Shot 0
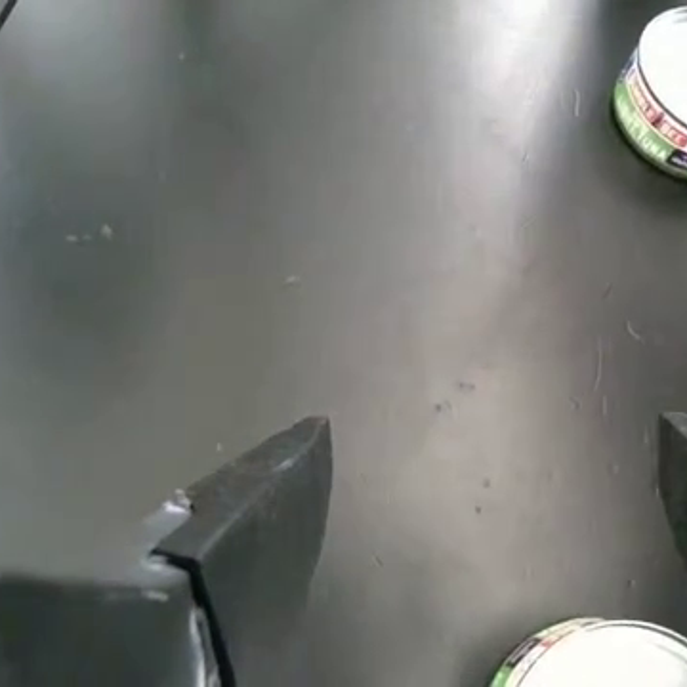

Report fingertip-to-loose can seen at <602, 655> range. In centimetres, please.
12 centimetres, roughly.

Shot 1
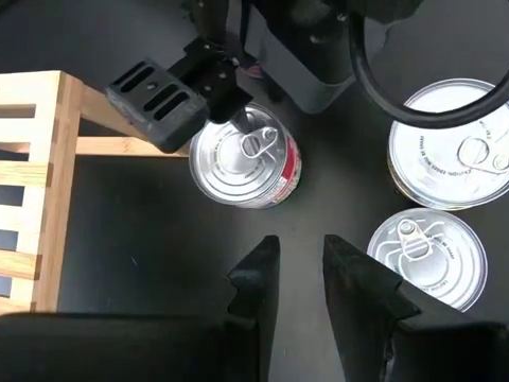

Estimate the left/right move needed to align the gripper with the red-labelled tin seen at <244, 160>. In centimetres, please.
Something like 3 centimetres to the left.

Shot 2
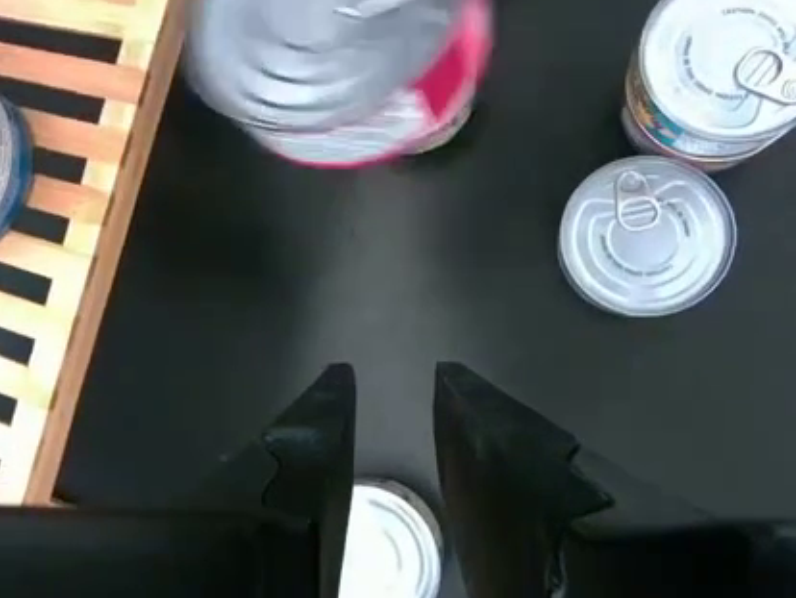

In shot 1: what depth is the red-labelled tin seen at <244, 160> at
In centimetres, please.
Roughly 28 centimetres.

